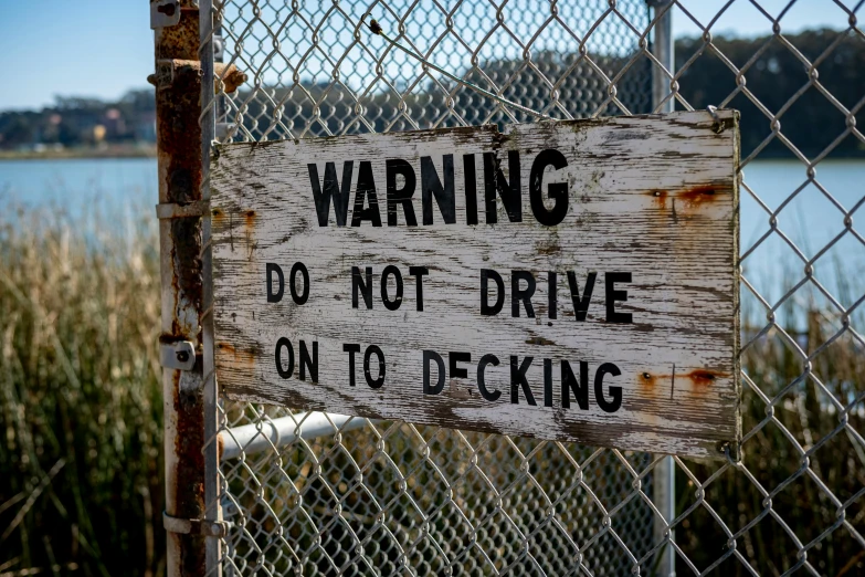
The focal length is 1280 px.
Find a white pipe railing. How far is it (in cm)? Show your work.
Location: (284, 432)
Edges: (222, 443), (376, 421)
Span in the image = √((376 - 222)² + (443 - 421)²) = 156 px
True span ≈ 22.0 cm
Depth = focal length × true span / span in the image = 1280 × 22.0 / 156 = 180.5 cm
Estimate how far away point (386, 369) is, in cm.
154.4
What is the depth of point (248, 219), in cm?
163.1
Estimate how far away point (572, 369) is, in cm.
143.4
